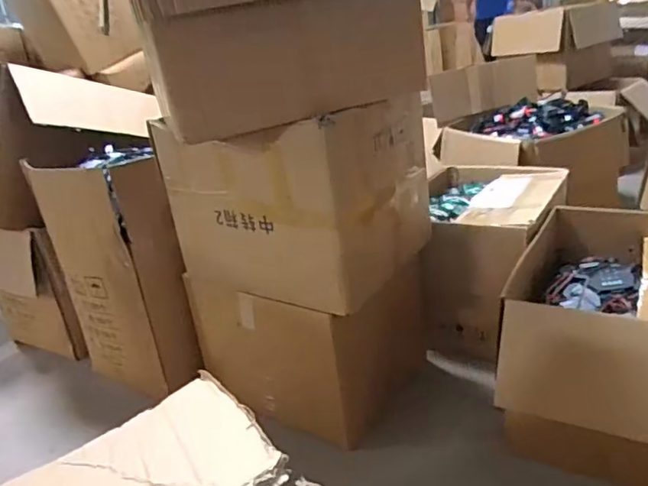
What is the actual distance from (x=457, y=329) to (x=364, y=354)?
0.45m

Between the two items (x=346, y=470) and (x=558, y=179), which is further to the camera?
(x=558, y=179)

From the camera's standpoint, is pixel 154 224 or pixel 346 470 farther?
pixel 154 224

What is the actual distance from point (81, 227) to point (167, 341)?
1.317 feet

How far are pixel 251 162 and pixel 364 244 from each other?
314mm

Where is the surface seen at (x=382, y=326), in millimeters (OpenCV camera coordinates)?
(144, 206, 1324)

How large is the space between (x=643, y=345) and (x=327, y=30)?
0.85 m

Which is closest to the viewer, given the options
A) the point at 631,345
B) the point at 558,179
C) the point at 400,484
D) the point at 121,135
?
the point at 631,345

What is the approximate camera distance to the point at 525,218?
1480 mm

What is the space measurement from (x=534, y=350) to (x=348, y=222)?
1.524 feet

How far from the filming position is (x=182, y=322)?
1563 millimetres

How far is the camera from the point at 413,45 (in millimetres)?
1145

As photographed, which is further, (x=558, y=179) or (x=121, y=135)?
(x=121, y=135)

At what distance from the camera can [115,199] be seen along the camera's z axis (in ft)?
4.60

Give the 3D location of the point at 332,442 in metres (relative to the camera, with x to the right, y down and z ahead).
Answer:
(0.022, 0.499, 1.348)

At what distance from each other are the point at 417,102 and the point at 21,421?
136.5 centimetres

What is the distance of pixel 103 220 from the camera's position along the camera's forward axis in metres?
1.43

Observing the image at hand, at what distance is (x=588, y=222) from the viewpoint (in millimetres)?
1592

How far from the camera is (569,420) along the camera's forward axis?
3.498 feet

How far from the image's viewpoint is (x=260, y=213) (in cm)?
121.4

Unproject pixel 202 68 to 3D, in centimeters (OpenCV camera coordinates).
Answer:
(-21.1, -30.3, 93.4)

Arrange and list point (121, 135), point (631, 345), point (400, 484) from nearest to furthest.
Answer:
point (631, 345) < point (400, 484) < point (121, 135)

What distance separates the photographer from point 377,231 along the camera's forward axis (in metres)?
1.23
